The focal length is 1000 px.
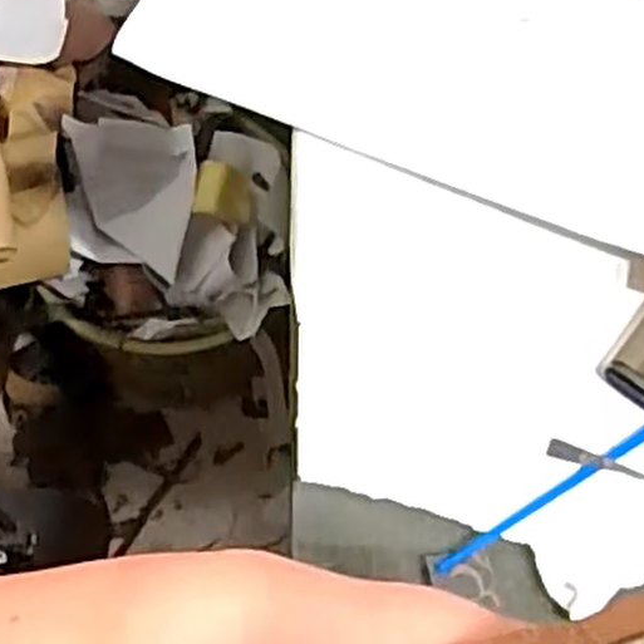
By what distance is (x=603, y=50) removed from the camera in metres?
0.396

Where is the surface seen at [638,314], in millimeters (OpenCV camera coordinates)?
(115, -4, 371)

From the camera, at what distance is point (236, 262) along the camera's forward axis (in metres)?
0.837

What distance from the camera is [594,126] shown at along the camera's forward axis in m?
0.383

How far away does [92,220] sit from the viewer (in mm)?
817

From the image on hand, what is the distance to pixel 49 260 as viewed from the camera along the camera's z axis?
789 mm

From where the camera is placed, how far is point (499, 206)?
0.376 meters

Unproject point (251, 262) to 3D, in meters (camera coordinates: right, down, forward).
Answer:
(-0.060, -0.051, 0.838)

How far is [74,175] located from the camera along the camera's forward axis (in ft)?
2.597

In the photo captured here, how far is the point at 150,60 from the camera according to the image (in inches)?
15.57

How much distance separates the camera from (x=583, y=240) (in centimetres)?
37.1

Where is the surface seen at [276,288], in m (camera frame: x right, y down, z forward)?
(-0.039, -0.031, 0.854)
